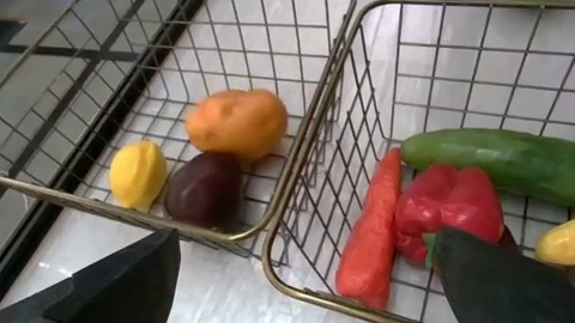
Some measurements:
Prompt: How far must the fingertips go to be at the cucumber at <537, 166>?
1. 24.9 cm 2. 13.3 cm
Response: 1.

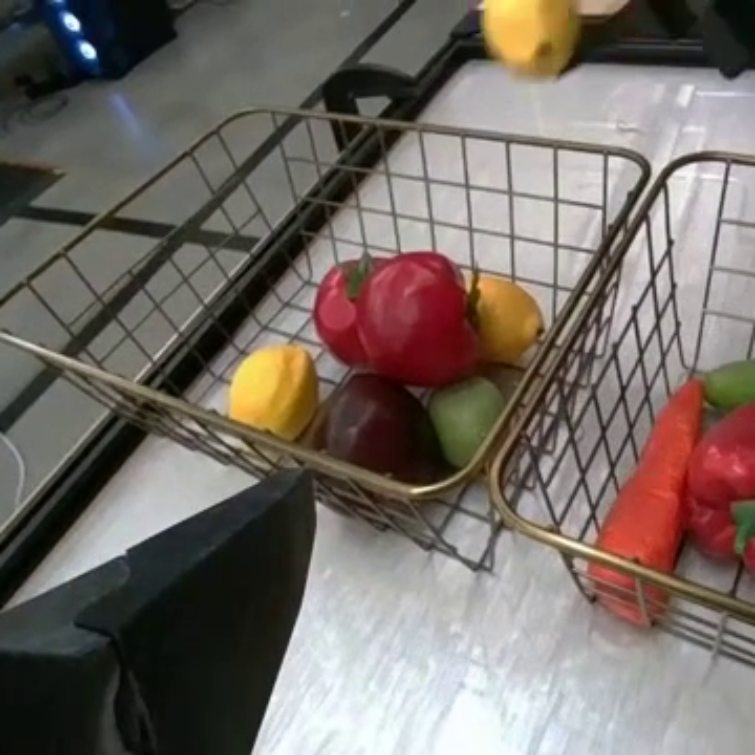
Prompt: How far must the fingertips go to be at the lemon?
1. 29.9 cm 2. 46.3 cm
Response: 1.

